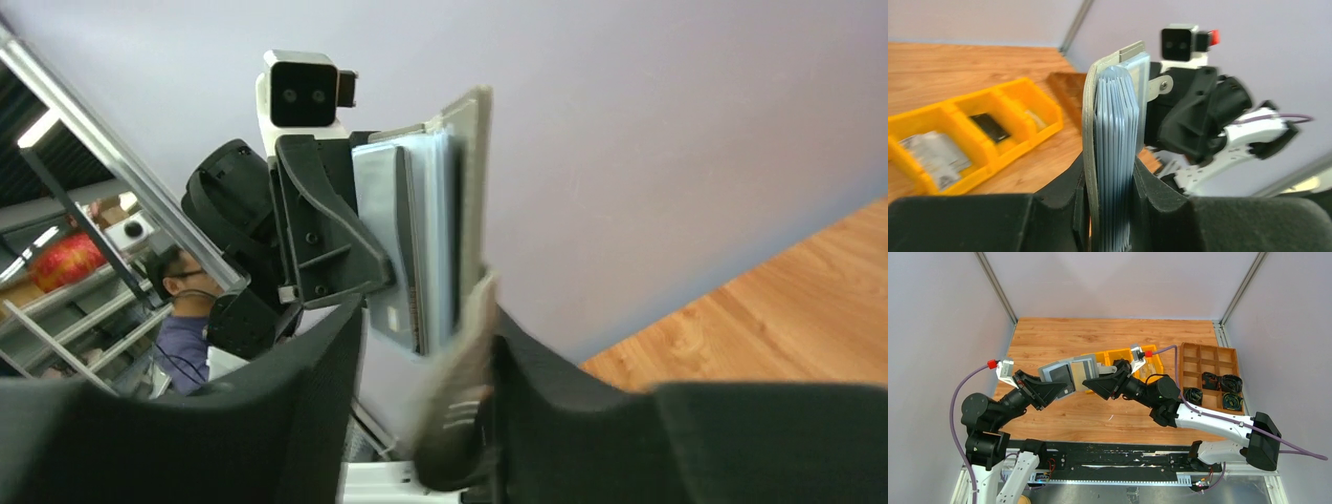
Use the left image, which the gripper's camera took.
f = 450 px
(1) Where does the cards located at (429,230) sit laterally compared with the fingertips, in centimeters?
Solution: 0.2 to the right
(2) Suppose you drive the end effector forward by 2 centimeters. Would you still come up short of the cards located at (429,230)?
Solution: yes
